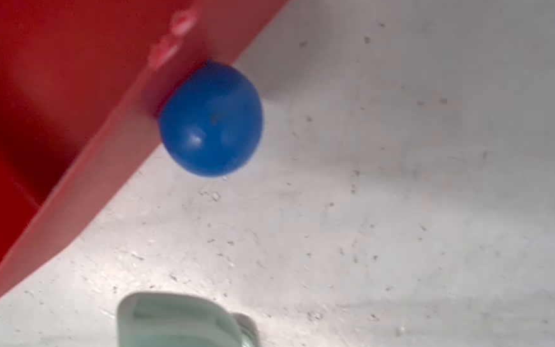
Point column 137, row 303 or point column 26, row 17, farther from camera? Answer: point column 26, row 17
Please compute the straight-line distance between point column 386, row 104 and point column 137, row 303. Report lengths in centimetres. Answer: 11.8
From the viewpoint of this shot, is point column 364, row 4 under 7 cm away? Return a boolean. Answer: false
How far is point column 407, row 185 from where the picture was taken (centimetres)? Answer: 16.7
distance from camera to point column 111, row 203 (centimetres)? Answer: 17.3
